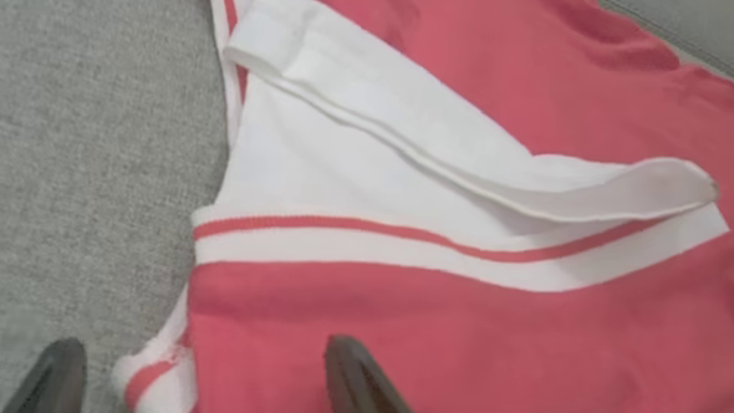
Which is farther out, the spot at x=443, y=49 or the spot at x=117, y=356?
the spot at x=443, y=49
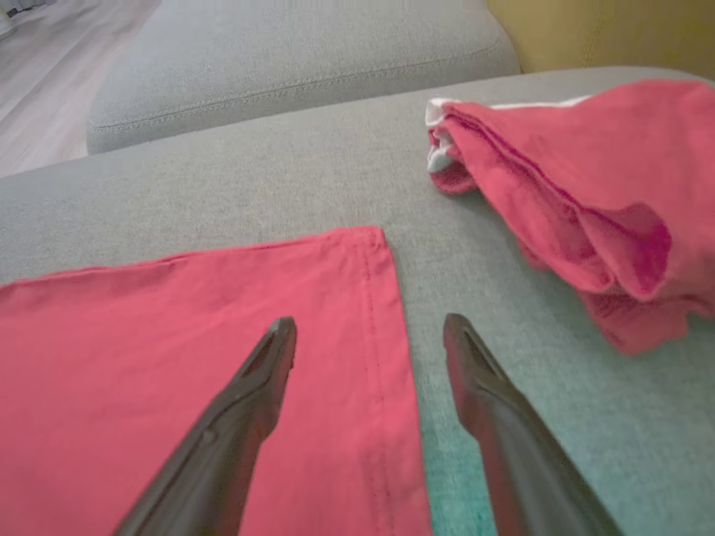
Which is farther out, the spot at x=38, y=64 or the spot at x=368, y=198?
the spot at x=38, y=64
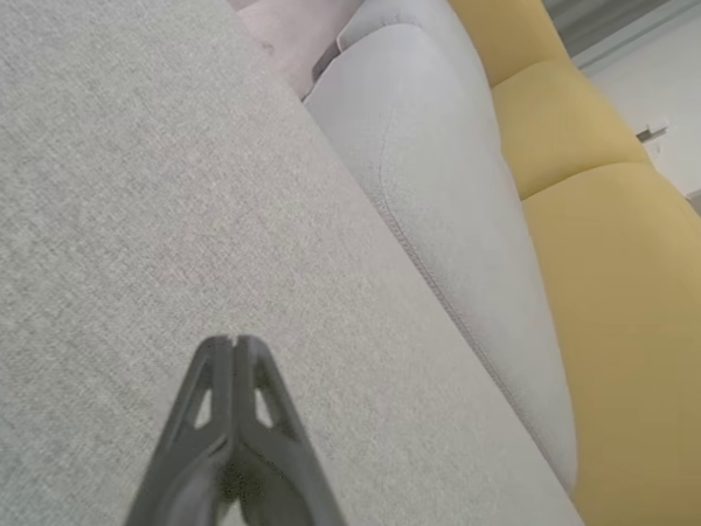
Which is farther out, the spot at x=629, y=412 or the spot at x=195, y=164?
the spot at x=629, y=412
